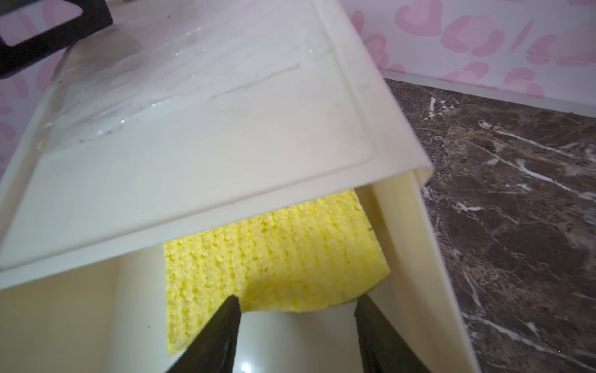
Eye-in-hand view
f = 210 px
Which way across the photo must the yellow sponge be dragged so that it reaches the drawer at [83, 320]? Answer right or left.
left
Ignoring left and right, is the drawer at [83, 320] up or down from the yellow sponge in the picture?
down
